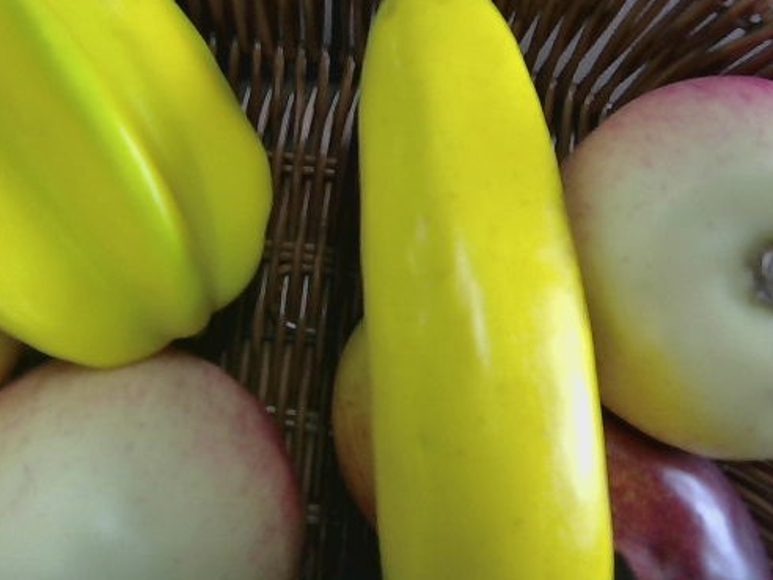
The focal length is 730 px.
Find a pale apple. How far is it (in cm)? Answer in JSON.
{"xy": [747, 217], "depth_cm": 12.9}
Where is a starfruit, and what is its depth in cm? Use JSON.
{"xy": [93, 194], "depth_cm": 13.6}
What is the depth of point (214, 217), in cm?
15.1
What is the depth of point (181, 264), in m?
0.143
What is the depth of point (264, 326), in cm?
20.2
